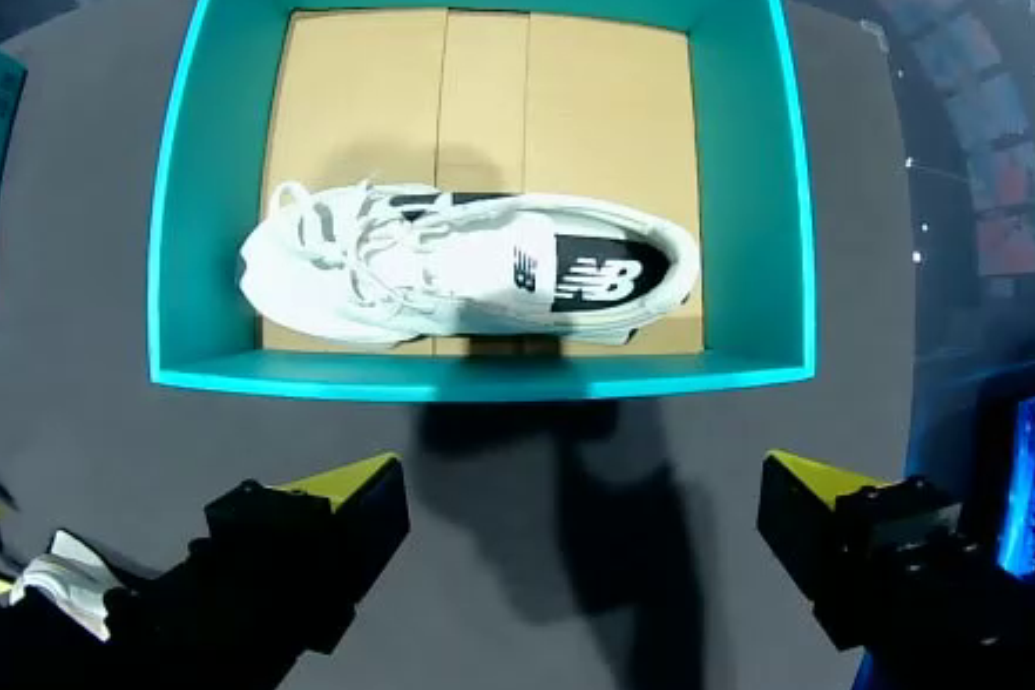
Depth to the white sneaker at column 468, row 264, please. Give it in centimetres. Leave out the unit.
26.8
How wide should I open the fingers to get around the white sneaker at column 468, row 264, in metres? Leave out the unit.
0.077
